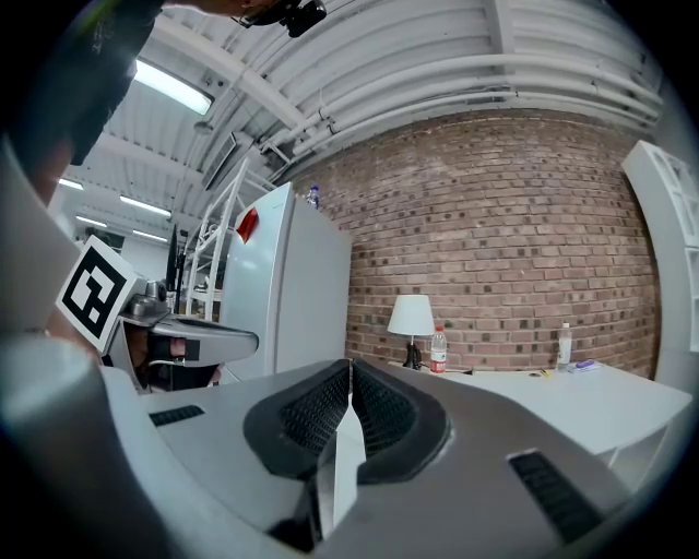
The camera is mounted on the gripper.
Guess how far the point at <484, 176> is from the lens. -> Looks like 0.702 metres.
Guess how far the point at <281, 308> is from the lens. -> Looks like 0.553 metres.
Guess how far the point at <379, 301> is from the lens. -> Looks like 0.934 metres.
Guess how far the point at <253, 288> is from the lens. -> Looks like 0.567 metres.
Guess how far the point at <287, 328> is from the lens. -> Looks like 0.574 metres.
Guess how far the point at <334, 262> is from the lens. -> Looks like 0.863 metres.
